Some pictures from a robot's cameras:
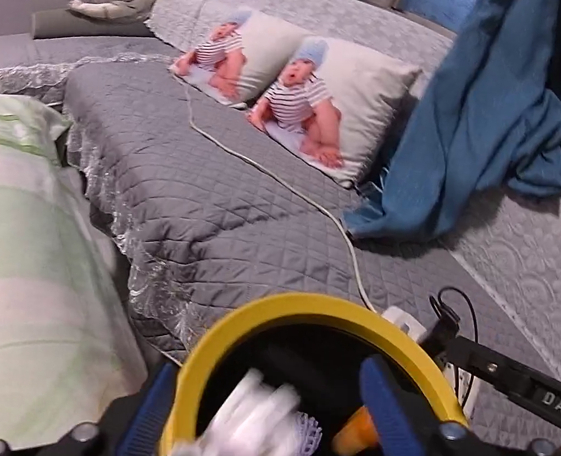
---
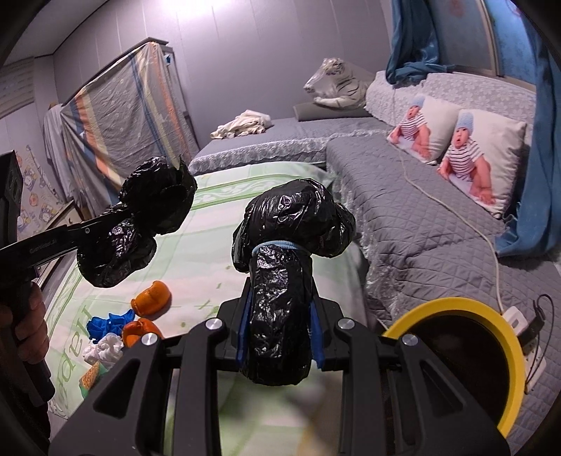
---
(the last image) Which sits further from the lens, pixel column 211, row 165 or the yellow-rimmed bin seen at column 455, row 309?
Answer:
pixel column 211, row 165
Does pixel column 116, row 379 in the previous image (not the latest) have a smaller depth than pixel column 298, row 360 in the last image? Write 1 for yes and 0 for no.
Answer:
0
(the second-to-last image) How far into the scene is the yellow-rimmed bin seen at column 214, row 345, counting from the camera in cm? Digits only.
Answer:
21.8
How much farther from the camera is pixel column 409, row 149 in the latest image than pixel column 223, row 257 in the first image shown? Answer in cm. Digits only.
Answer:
41.8
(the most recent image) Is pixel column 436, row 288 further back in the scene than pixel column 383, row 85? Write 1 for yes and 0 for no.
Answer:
0
